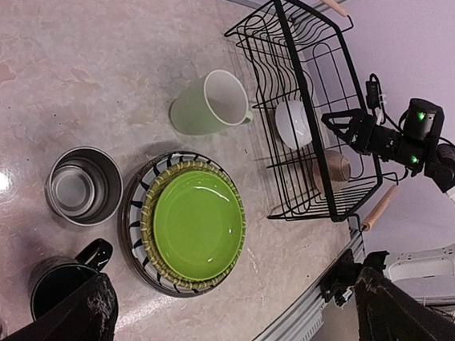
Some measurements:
[INFO] the dark mug at pixel [57, 276] distance from lens: 204 millimeters.
[INFO] gripper-frame in-plane end effector move to the rack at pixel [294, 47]: Right by 108 millimeters, up by 44 millimeters.
[INFO] the pale green mug at pixel [209, 114] left/right from fingers: Left by 27 millimeters.
[INFO] sideways and up-down end effector shift to the dark mug at pixel [57, 276]: Left by 156 millimeters, down by 105 millimeters.
